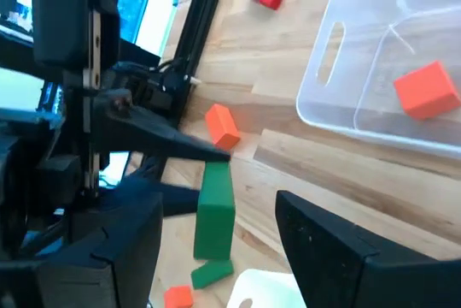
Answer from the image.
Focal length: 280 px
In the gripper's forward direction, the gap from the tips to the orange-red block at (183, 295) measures twenty-one centimetres.
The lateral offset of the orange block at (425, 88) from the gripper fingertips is sixteen centimetres to the right.
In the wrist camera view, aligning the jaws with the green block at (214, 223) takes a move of zero centimetres to the left and one centimetre down.
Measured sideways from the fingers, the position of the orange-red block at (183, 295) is three centimetres to the left.
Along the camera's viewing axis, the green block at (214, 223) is eleven centimetres out.
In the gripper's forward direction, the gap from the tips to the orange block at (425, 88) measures twelve centimetres.
